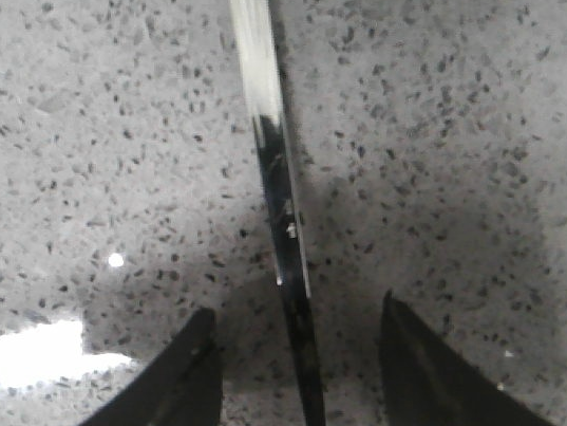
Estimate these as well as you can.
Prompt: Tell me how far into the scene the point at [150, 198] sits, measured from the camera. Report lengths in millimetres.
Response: Close to 124 mm.

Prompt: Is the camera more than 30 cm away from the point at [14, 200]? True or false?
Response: false

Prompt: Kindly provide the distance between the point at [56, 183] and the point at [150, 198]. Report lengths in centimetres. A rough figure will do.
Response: Looks like 2 cm.

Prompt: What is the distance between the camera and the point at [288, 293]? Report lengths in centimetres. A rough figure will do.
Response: Maybe 13 cm.

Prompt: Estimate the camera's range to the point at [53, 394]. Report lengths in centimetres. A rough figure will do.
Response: 13 cm.

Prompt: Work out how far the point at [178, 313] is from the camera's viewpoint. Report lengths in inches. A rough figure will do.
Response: It's about 5 in away.

